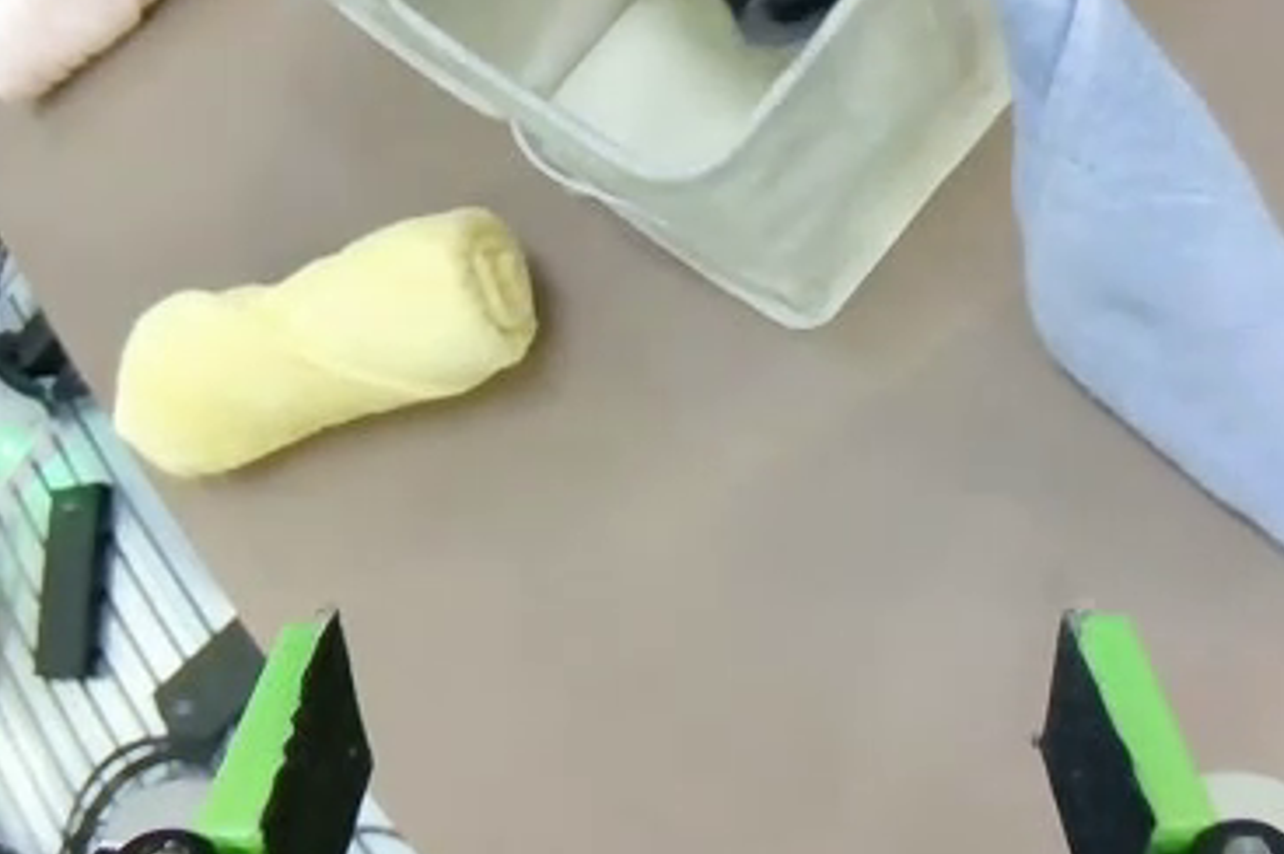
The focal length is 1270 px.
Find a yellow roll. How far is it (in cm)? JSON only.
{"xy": [414, 316], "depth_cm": 56.5}
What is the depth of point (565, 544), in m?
0.571
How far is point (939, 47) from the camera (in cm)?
50.1
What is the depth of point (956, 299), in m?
0.541
